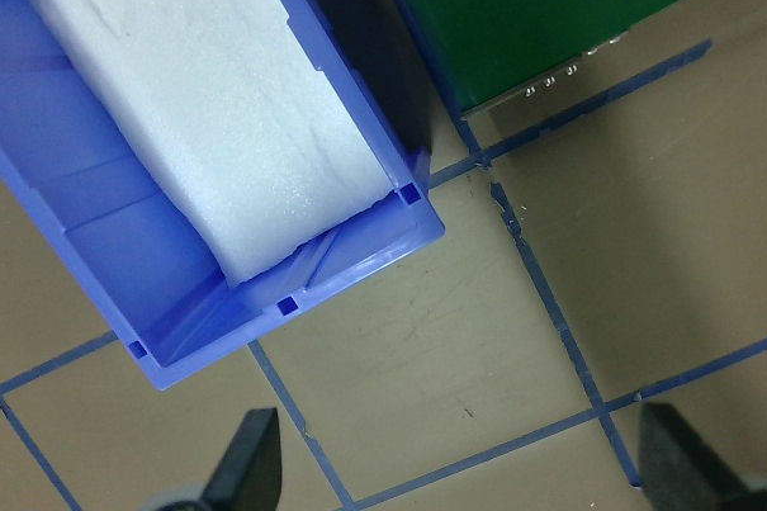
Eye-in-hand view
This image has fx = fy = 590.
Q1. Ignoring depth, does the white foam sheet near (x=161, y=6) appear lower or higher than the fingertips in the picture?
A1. higher

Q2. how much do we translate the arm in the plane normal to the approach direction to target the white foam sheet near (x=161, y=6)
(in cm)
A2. left: 18.4 and up: 16.8

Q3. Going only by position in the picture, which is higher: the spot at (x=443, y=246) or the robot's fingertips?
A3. the spot at (x=443, y=246)

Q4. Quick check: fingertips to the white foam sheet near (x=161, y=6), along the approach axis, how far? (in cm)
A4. 26.2

